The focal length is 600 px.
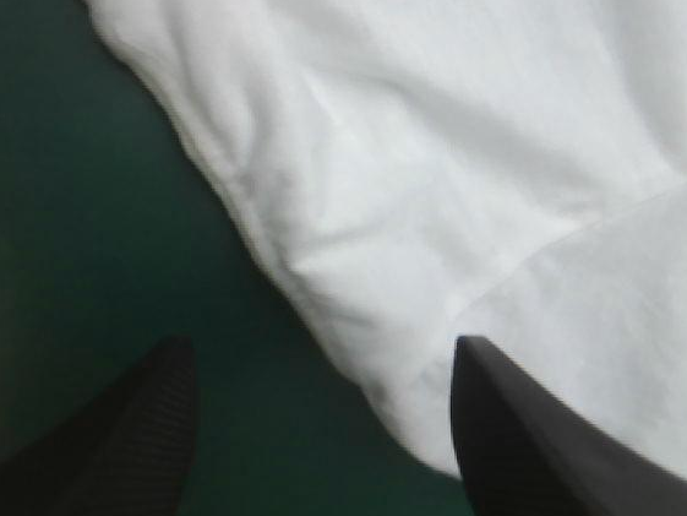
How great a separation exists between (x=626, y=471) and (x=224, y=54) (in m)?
0.122

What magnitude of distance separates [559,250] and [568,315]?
2.1 centimetres

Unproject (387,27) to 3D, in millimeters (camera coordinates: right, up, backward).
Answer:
(12, 63, -162)

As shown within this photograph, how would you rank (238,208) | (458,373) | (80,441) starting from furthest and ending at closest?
(238,208), (458,373), (80,441)

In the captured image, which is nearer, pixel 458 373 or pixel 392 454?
pixel 458 373

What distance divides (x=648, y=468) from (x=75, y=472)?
69mm

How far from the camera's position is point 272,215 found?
15.9 cm

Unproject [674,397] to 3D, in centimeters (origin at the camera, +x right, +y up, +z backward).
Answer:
(10.9, -4.6, -21.0)

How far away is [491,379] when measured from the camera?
0.099 metres

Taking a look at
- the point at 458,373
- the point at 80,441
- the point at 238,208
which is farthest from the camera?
the point at 238,208

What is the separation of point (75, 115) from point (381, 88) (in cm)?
8.0

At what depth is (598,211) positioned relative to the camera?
0.192 meters

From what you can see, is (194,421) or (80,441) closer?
(80,441)

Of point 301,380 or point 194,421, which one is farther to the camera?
point 301,380

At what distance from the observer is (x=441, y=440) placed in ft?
0.614

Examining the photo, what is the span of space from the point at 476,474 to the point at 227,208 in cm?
9.1

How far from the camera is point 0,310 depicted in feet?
0.494

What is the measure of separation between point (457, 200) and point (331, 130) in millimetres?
43

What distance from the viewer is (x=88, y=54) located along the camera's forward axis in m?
0.146

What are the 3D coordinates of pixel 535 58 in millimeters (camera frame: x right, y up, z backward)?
(55, 57, -173)

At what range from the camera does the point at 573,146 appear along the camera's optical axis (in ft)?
0.596

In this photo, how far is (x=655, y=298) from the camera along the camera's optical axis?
0.203 meters

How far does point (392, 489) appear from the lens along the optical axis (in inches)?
7.47
